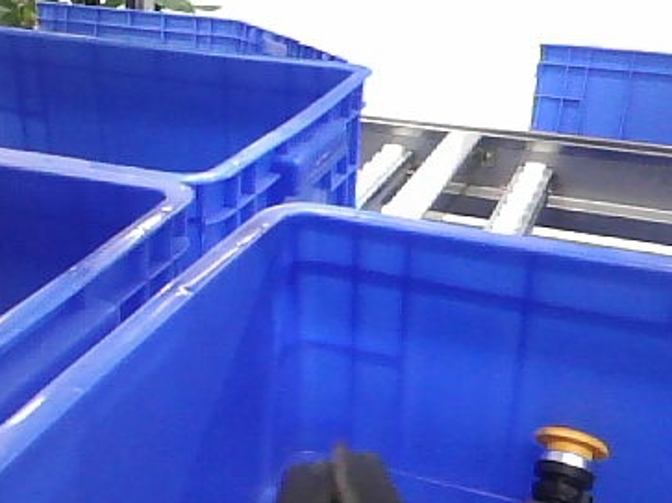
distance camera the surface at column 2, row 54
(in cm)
It's about 86.6cm away.
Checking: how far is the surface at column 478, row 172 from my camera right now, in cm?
I'd say 99.0cm.
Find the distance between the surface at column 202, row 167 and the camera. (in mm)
Somewhere near 830mm.
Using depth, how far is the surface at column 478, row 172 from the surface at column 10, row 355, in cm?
Straight line: 71.3cm.
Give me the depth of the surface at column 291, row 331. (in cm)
About 48.9cm.
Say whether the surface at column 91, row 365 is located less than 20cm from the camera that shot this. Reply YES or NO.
NO
